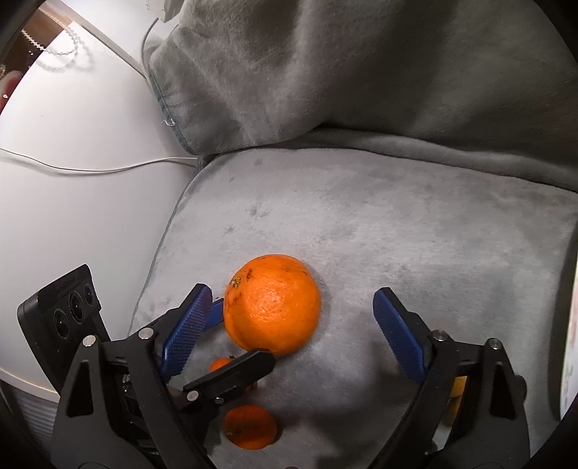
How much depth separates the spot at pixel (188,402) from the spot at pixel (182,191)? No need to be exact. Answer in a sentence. Depth difference is 27 cm.
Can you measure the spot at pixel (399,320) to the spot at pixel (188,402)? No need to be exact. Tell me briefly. 10 cm
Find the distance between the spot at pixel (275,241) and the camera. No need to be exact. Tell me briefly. About 20 cm from the camera.
